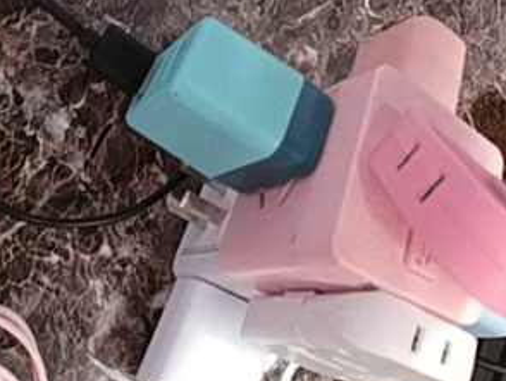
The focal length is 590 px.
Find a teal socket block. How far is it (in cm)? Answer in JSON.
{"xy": [221, 106], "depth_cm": 14.6}
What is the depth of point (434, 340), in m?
0.150
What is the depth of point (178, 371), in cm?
18.9
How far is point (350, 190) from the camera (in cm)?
14.4
